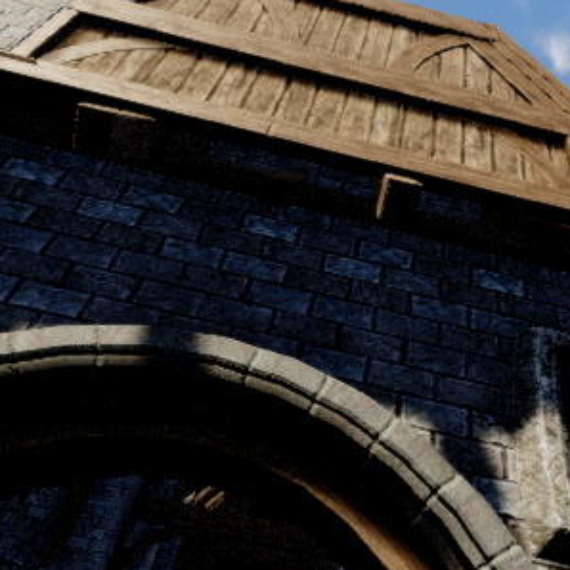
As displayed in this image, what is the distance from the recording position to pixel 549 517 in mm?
2564

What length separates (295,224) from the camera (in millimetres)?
3904

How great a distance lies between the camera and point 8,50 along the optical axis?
4.82m

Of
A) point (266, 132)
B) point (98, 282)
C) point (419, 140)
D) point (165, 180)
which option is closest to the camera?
point (266, 132)

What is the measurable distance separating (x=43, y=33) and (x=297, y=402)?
3.89m

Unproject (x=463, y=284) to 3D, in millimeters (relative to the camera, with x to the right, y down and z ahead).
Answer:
(1125, -8, 3692)

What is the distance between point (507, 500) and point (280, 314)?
4.91 feet

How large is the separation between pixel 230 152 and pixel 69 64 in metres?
1.60

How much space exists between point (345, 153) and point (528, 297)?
156cm

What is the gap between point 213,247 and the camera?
3.68 metres

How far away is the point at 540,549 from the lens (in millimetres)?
2531

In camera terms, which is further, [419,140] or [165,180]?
[419,140]

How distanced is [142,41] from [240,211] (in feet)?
7.59

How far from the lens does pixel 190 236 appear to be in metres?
3.73

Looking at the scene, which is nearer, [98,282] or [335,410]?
[335,410]

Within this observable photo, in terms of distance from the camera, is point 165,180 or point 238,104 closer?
point 165,180

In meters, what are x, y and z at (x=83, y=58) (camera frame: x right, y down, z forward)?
(-1.53, -1.76, 5.07)

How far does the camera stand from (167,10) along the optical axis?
19.2 feet

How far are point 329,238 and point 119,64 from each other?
246 cm

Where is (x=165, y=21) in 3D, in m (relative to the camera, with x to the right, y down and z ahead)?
(-0.98, -2.25, 5.48)

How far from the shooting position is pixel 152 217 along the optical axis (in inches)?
150

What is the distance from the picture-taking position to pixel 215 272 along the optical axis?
139 inches

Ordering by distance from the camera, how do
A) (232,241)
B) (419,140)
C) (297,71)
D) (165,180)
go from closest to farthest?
(232,241) → (165,180) → (419,140) → (297,71)
